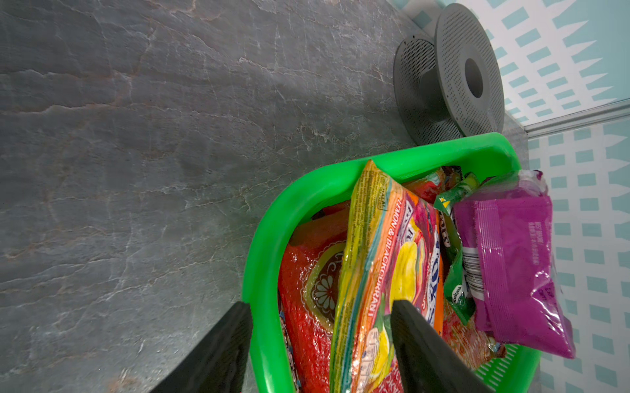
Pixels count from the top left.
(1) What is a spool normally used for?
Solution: A spool is normally used for winding and storing something long and thin, such as thread, wire or filament.
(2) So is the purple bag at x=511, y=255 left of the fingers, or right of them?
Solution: Right.
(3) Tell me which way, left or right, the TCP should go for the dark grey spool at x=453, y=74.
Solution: Right.
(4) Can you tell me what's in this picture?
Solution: A green-rimmed container full of colourful packets sits on a dark, veined surface, with a dark grey spool and a pale, perforated panel beside it and two black gripper fingers at the bottom edge.
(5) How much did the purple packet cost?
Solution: I can't tell the price of the purple packet from this photo.
